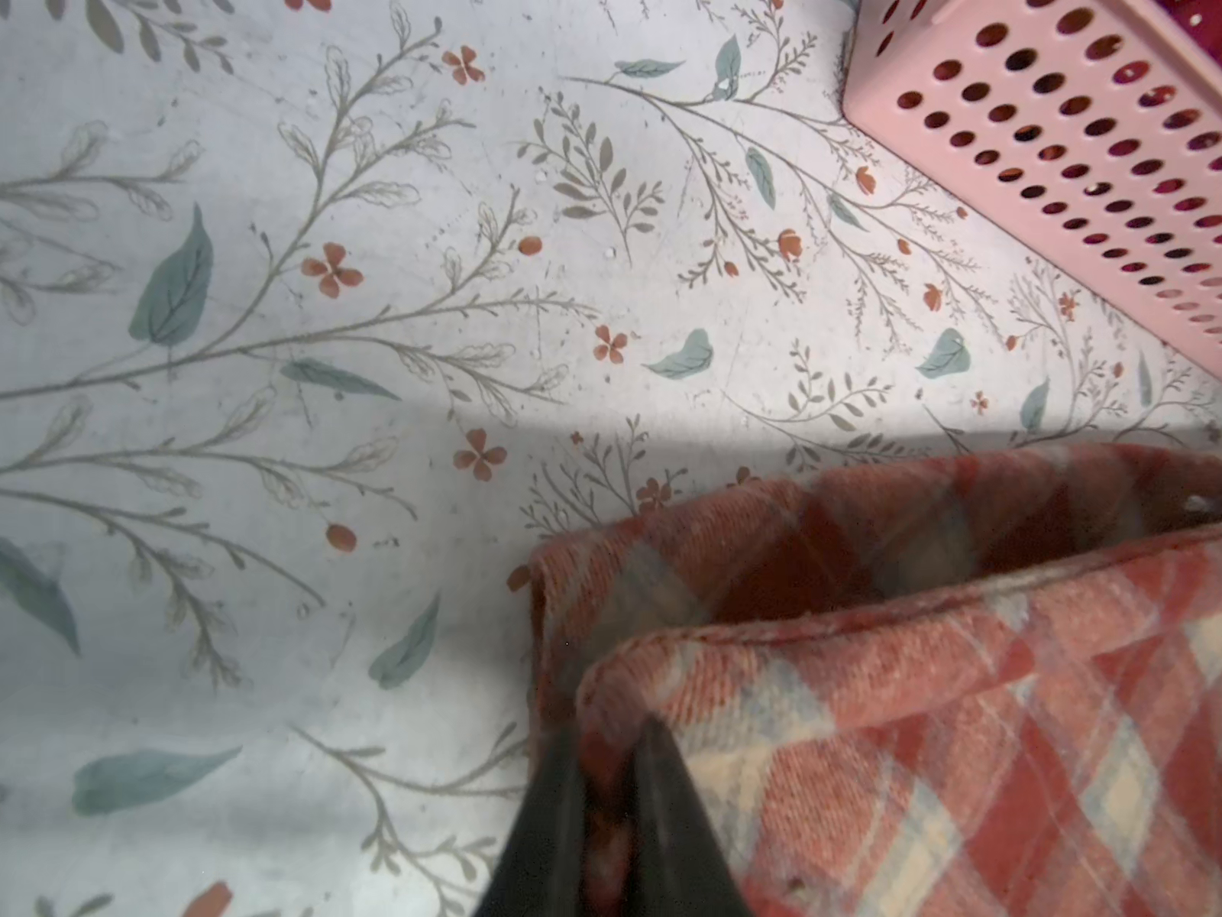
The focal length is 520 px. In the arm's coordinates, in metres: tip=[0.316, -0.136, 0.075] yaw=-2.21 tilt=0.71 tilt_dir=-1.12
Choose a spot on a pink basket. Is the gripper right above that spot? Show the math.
Pink basket: at (1109, 183)
Going straight down, the gripper lands at: (528, 672)
Offset right in the picture ≈ 0.227 m
Offset up in the picture ≈ 0.170 m
Picture right, in the arm's axes = (cos(yaw), sin(yaw)) = (cos(-2.21), sin(-2.21)) = (-0.597, -0.803)
Picture up, in the arm's axes = (-sin(yaw), cos(yaw)) = (0.803, -0.597)
Move = offset right × picture right + offset up × picture up = 0.227 × (-0.597, -0.803) + 0.170 × (0.803, -0.597) = (0.001, -0.284) m
New position = tip + move = (0.316, -0.136) + (0.001, -0.284) = (0.317, -0.420) m
Distance to move = √(0.001² + (-0.284)²) = 0.284 m
Lined up (within 0.02 m)? 0.284 ≥ 0.02, so no
